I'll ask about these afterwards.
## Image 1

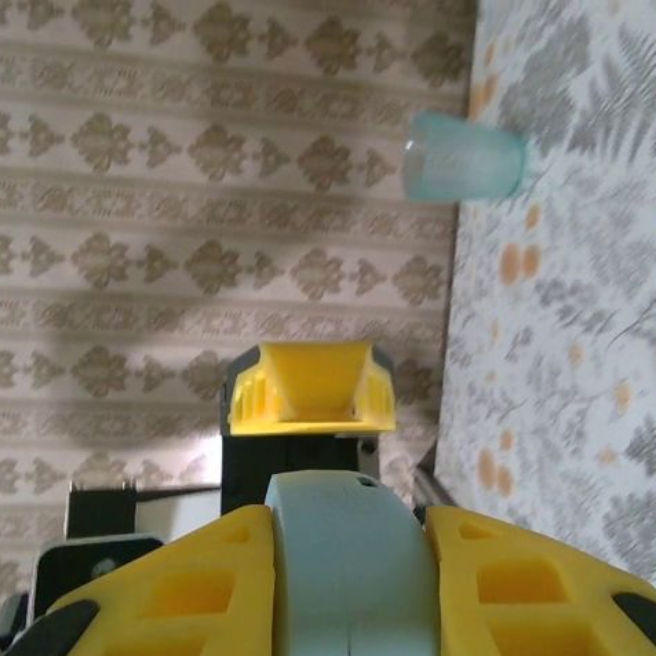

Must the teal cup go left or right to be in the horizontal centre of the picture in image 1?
left
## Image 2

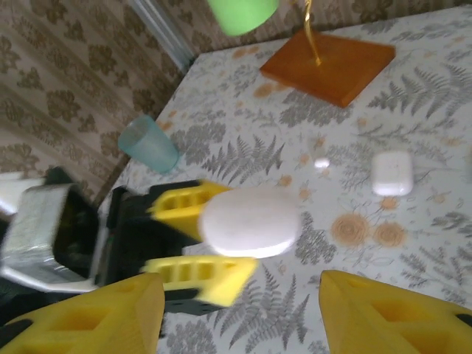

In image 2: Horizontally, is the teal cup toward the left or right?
left
